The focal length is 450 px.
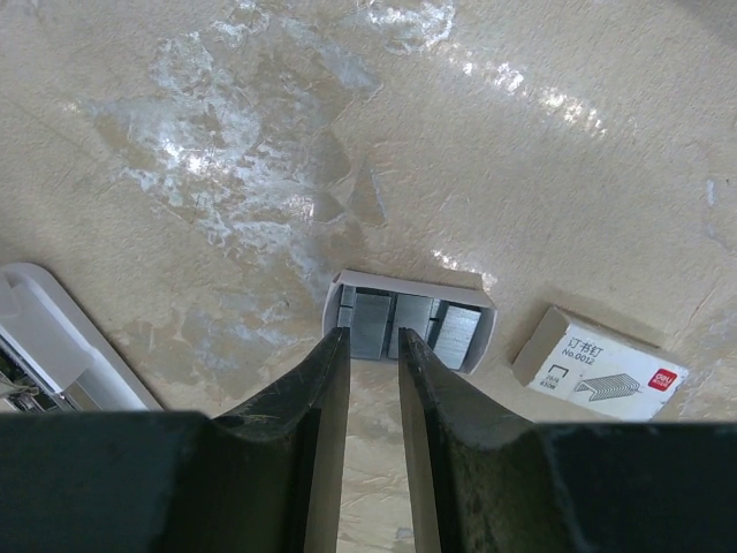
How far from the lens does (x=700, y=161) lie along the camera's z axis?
149mm

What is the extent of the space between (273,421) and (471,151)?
109 mm

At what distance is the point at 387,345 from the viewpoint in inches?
6.57

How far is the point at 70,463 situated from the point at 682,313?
19.9 centimetres

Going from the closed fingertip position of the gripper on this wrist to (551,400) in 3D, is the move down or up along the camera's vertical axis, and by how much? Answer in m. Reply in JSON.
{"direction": "down", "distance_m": 0.032}

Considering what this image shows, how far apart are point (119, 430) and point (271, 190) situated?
0.416 feet

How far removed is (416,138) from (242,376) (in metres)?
0.115

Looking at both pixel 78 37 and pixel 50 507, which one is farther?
pixel 78 37

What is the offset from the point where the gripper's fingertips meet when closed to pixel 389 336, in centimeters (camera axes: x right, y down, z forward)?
(0.6, 0.2, 1.6)

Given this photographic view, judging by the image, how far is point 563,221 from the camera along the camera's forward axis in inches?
6.21

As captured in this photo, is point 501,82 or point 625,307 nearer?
point 501,82

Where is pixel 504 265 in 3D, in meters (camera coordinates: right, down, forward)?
(0.046, -0.007, 0.165)

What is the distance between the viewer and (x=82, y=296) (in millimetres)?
169

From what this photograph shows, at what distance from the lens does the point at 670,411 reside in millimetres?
195

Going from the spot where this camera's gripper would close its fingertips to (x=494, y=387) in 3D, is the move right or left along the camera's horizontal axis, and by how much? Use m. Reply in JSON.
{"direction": "right", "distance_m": 0.050}

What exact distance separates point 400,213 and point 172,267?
85 millimetres

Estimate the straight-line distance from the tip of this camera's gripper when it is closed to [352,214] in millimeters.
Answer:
43

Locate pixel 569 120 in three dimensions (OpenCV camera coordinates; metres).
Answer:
(0.061, -0.052, 0.143)

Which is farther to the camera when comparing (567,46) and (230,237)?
(230,237)

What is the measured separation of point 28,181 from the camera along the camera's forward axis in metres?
0.150

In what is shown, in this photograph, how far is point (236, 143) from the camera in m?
0.146

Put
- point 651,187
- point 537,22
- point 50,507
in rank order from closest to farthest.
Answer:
point 50,507 → point 537,22 → point 651,187

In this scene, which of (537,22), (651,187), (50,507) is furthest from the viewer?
(651,187)

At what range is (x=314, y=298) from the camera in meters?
0.170

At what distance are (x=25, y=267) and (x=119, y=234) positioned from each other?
0.035 meters

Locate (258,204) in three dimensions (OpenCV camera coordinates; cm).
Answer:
(-4.1, -2.7, 15.5)

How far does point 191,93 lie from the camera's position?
13.9cm
